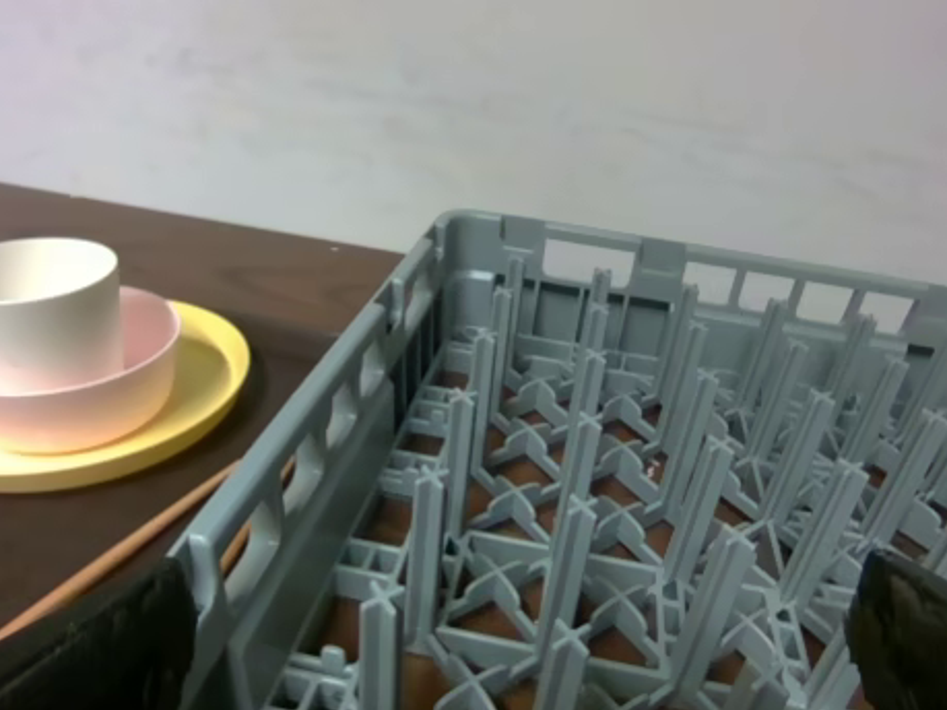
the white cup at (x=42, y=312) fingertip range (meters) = 0.300
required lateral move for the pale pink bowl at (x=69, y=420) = left
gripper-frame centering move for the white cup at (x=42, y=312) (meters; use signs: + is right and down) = (-0.212, 0.030)
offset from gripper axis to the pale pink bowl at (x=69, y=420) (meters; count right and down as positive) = (-0.216, 0.086)
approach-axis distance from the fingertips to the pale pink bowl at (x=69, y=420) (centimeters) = 21.1
